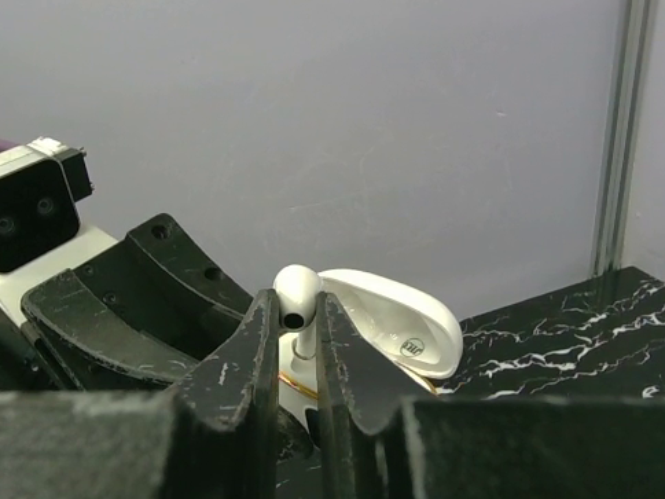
1. Checking: how far is the spot at (462, 285) from my camera right now? Answer in centimetres. Spell it out.
Eighty-two centimetres.
2. Distance of the spot at (531, 143) from the lens? Answer in centimetres. Spell it out.
Seventy-five centimetres.
3. what depth is the spot at (520, 189) at
Answer in centimetres. Spell it out.
Seventy-eight centimetres.
